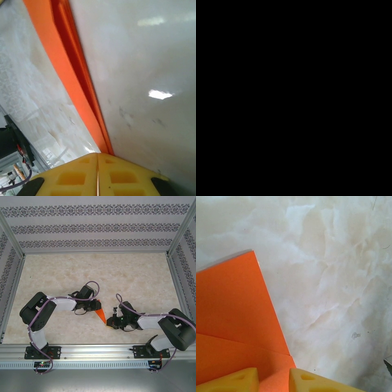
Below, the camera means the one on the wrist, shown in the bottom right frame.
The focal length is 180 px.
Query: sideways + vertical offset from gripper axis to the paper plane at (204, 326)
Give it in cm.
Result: 2.8 cm to the left; 3.3 cm up
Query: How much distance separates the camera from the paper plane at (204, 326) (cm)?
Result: 7.5 cm
